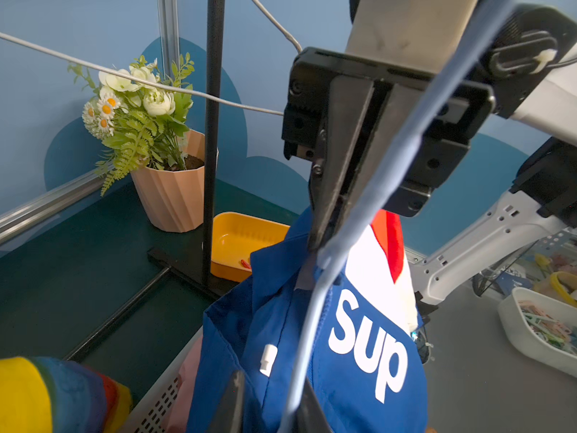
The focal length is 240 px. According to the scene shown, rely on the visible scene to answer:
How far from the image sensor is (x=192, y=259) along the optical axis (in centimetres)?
53.2

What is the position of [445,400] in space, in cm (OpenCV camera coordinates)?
(29.8, 33.0, 47.5)

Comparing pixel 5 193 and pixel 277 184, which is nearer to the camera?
pixel 5 193

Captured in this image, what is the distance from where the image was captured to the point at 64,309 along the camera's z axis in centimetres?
38.2

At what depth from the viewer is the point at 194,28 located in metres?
0.616

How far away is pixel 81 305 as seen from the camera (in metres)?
0.396

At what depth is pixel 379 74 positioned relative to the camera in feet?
0.446

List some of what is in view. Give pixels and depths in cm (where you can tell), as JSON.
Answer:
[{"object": "potted plant", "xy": [163, 179], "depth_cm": 46.3}, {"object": "red clothespin", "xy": [245, 263]}, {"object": "yellow tray", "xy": [242, 240], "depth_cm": 61.1}]

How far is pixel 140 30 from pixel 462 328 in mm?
1006

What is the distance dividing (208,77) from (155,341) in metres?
0.398

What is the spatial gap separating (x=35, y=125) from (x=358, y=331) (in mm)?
638

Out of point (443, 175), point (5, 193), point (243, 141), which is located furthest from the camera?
point (243, 141)

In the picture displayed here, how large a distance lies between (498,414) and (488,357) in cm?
11.5

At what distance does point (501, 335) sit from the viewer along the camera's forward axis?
63.4 centimetres

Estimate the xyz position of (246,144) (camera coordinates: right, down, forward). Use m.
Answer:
(-0.132, -0.199, 0.740)

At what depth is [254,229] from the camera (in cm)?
62.3

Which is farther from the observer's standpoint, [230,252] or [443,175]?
[230,252]

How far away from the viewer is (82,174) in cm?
54.3
